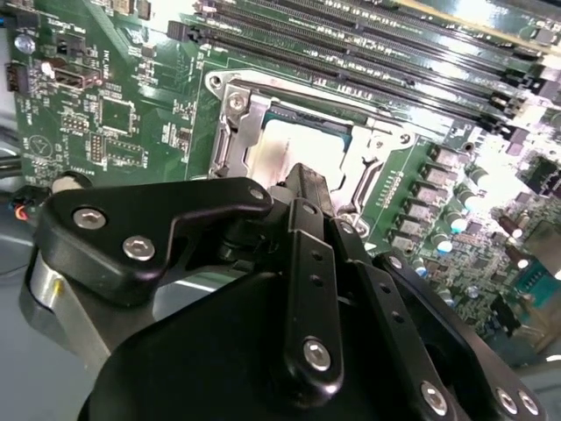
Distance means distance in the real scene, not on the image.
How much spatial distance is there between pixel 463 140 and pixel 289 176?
0.289ft

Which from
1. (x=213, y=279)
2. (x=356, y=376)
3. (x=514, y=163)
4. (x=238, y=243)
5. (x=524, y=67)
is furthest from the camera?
(x=213, y=279)

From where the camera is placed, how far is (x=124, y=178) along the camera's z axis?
0.620ft

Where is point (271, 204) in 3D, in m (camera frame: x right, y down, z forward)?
(-0.003, -0.001, 0.113)

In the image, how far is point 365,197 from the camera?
18.1 centimetres

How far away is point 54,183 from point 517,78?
0.230 m

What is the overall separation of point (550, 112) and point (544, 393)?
0.441ft

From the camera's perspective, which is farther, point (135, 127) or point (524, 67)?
point (135, 127)

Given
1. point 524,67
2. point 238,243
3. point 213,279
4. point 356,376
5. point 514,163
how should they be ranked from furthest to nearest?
point 213,279 > point 514,163 > point 524,67 > point 238,243 > point 356,376

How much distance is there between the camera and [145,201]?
0.085m

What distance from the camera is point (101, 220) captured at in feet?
0.240

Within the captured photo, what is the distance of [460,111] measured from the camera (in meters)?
0.159

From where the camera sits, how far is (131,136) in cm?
17.6

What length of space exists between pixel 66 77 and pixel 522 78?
7.69 inches

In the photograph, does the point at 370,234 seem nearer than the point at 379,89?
No

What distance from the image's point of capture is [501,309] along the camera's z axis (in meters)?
0.208

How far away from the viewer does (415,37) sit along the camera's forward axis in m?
0.145

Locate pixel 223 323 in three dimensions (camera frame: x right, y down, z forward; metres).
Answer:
(-0.011, 0.023, 0.069)

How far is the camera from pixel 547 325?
0.193 meters

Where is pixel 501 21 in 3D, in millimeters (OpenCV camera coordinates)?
(91, -77, 141)

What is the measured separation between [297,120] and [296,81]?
1.7 cm

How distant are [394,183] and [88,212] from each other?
5.81 inches

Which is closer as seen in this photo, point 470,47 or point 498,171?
point 470,47
